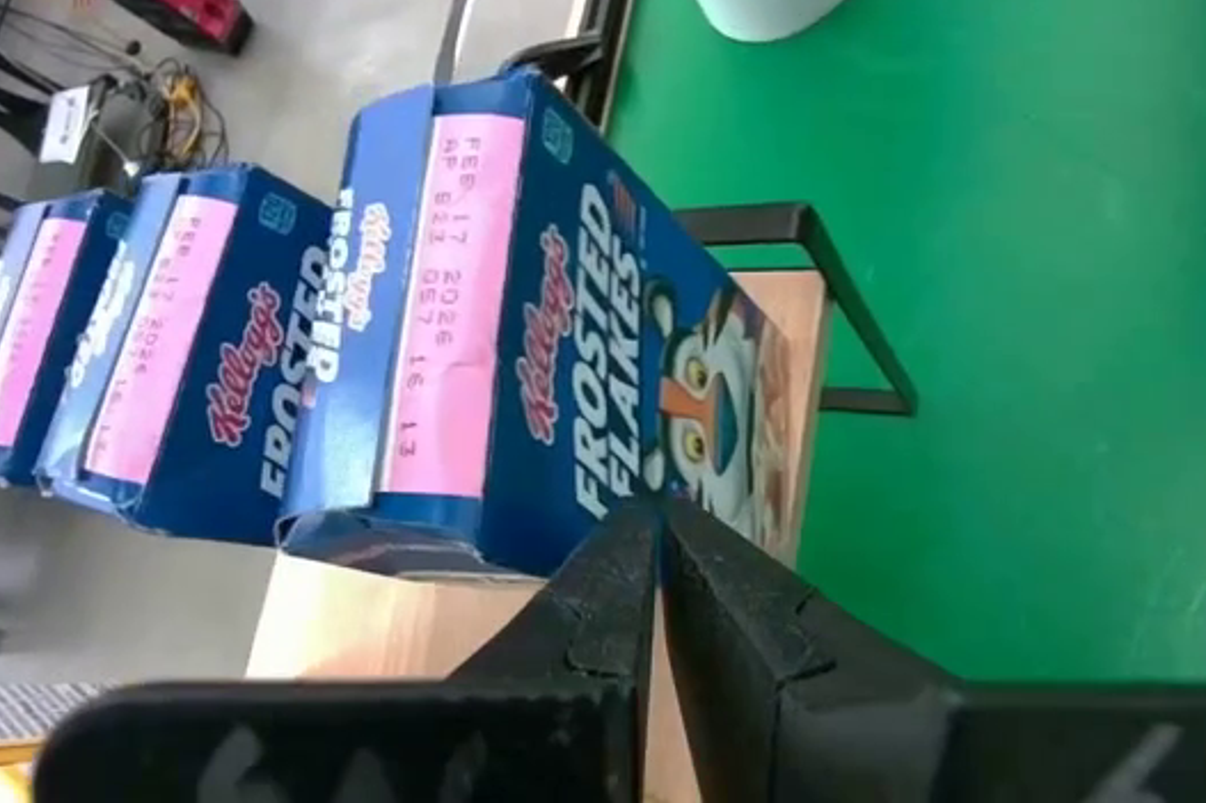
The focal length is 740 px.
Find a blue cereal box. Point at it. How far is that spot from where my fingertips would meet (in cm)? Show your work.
Where the fingertips would meet: pixel (656, 528), depth ~ 11.0 cm
Blue cereal box: pixel (165, 451), depth ~ 13.4 cm
Forward = object depth - fingertip depth = 13.4 - 11.0 = 2.4 cm
Right of the fingertips ~ -8.7 cm
Down from the fingertips ~ -0.9 cm
Distance = sqrt(forward**2 + right**2 + down**2) = sqrt(2.4**2 + (-8.7)**2 + (-0.9)**2) = 9.1 cm
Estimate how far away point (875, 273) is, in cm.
34.8
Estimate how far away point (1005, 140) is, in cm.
33.2
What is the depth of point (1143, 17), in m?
0.317
